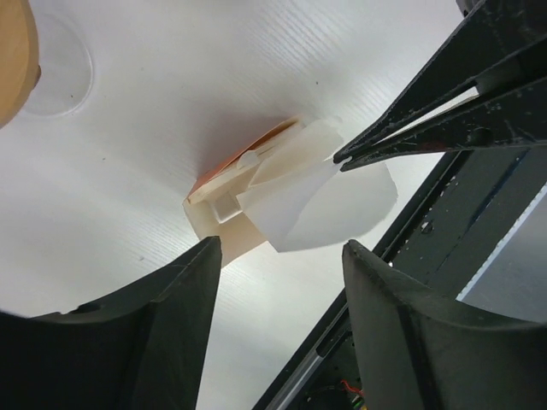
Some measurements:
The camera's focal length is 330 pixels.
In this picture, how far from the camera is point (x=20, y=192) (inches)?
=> Roughly 12.2 inches from the viewpoint.
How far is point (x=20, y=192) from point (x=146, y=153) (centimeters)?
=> 12.0 centimeters
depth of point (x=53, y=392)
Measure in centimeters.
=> The camera is 4.7 centimeters from point (x=53, y=392).
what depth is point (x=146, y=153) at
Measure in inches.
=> About 12.7 inches from the camera.
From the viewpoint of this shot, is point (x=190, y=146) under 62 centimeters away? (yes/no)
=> yes
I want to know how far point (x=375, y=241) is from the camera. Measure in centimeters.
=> It's roughly 40.2 centimeters from the lens.
